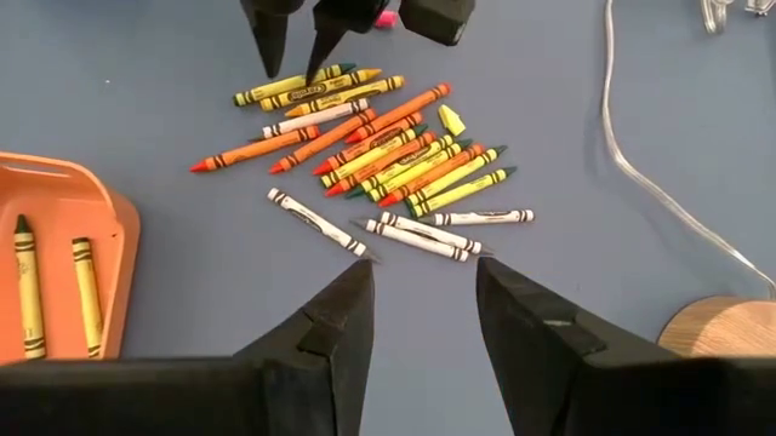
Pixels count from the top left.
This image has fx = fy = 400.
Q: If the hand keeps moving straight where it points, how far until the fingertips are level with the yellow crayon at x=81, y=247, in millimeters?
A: about 129 millimeters
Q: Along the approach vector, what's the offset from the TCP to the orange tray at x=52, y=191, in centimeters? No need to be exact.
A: about 14 centimeters
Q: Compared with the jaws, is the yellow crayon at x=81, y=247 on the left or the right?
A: left
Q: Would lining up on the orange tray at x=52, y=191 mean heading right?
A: no
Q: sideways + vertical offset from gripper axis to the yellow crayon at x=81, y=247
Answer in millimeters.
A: 205 millimeters left; 50 millimeters down
